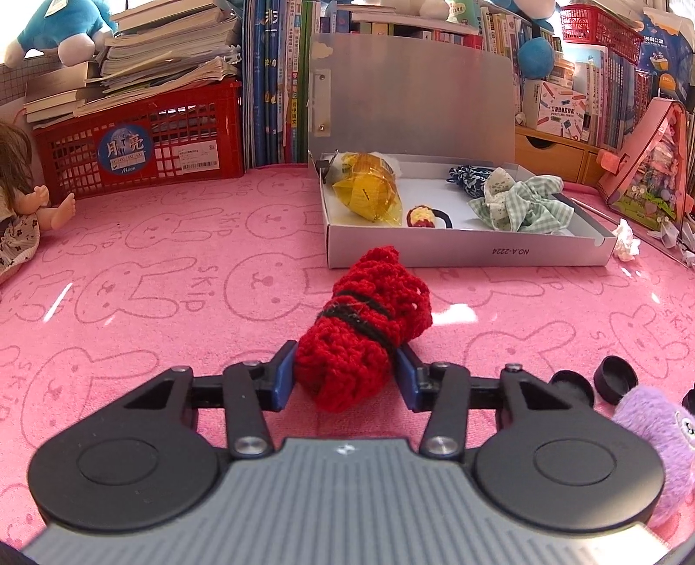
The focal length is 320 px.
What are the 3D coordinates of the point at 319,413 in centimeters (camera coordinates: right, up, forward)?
(-1.3, -6.6, 14.4)

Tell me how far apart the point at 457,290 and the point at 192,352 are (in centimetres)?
18.1

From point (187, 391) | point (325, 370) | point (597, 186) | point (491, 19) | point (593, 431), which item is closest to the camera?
point (593, 431)

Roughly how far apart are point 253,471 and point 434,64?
1.657 feet

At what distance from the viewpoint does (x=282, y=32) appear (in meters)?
0.344

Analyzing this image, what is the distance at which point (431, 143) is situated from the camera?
1.410 feet

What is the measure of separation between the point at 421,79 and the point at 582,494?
19.21 inches

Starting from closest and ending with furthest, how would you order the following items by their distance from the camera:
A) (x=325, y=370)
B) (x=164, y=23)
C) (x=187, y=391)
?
(x=187, y=391), (x=325, y=370), (x=164, y=23)

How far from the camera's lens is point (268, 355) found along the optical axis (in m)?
0.172

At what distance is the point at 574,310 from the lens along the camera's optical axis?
20.8cm

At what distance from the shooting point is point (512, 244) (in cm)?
23.8

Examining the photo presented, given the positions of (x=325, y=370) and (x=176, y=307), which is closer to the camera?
(x=325, y=370)

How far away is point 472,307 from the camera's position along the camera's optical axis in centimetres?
21.1

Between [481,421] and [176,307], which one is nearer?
[481,421]

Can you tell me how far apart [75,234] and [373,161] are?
0.362 meters

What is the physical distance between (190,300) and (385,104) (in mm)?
364

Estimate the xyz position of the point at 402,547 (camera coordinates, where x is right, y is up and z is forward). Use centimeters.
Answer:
(0.8, -4.2, 3.6)

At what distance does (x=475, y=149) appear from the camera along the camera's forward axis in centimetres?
43.3

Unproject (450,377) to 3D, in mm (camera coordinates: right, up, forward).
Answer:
(32, -32, 94)

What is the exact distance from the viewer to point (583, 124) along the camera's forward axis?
1.485 feet

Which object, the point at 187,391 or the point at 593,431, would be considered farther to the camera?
the point at 187,391

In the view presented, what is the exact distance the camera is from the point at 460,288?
0.227 m

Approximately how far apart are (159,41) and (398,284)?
0.451 meters
